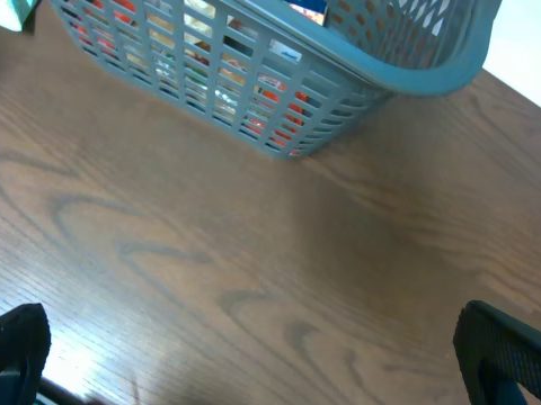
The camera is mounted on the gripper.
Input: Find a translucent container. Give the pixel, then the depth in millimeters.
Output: No translucent container in view, so I can't say.
